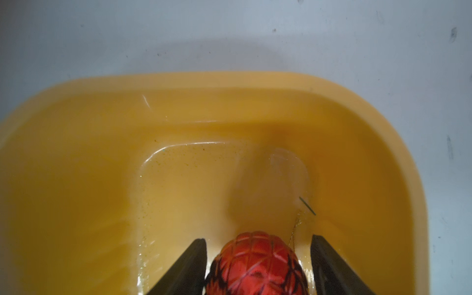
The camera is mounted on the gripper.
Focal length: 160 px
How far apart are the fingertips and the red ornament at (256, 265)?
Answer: 2 centimeters
